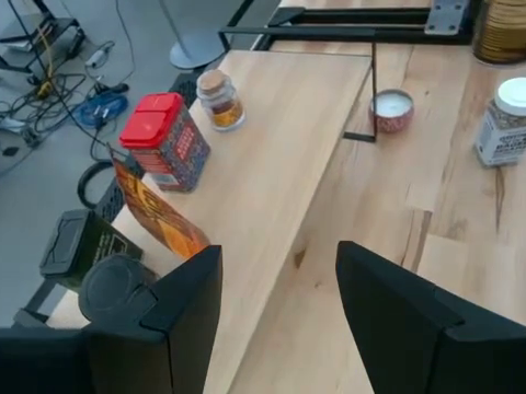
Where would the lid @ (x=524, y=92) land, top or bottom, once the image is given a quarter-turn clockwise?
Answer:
bottom
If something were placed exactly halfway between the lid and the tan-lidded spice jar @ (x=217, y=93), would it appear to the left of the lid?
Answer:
yes
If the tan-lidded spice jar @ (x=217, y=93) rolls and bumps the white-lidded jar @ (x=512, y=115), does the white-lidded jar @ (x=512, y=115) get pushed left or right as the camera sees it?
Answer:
right
